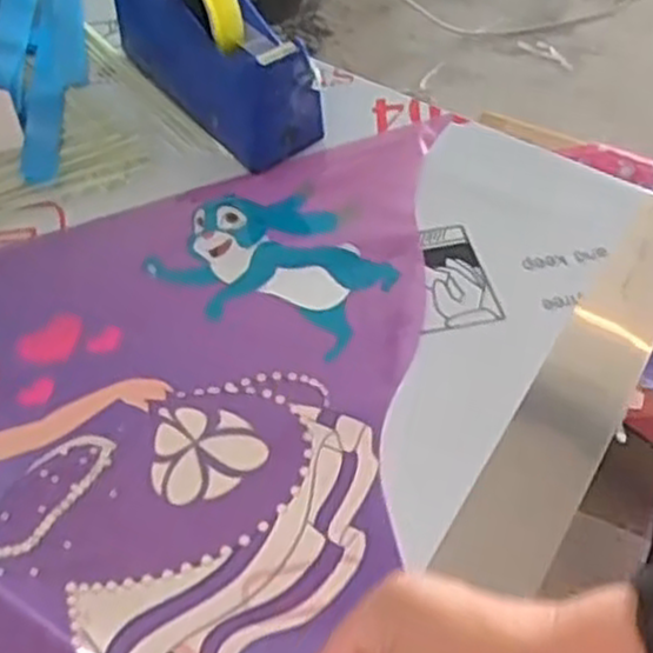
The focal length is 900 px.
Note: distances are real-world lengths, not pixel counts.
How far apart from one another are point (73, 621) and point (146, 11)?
1.480 ft

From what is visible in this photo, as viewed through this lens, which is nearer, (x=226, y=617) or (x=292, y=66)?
(x=226, y=617)

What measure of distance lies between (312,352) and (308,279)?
6.1 centimetres

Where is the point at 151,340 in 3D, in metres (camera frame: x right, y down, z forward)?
(-0.114, 0.008, 0.599)

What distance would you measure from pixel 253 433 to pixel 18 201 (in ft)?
0.854

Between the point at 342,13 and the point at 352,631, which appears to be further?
the point at 342,13

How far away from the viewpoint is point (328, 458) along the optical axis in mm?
547

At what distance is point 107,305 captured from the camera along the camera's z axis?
61.1cm

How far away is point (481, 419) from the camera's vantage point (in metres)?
0.573

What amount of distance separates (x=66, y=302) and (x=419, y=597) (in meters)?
0.330

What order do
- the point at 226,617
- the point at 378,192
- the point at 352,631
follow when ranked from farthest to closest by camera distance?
1. the point at 378,192
2. the point at 226,617
3. the point at 352,631

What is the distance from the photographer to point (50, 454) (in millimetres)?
554

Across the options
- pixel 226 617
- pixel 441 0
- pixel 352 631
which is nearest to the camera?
pixel 352 631

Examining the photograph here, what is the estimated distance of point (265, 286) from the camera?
24.67 inches

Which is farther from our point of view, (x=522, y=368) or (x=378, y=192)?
(x=378, y=192)

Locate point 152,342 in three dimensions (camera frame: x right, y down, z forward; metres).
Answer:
(-0.113, 0.010, 0.598)

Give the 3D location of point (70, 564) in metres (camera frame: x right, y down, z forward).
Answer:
(-0.139, 0.128, 0.513)

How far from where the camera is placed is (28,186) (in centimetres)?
66.5

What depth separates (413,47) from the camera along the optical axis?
4.785 feet

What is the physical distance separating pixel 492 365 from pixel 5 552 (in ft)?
1.016

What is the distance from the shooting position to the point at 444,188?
661 mm

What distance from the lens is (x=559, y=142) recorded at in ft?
3.663

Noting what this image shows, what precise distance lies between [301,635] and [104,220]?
322 millimetres
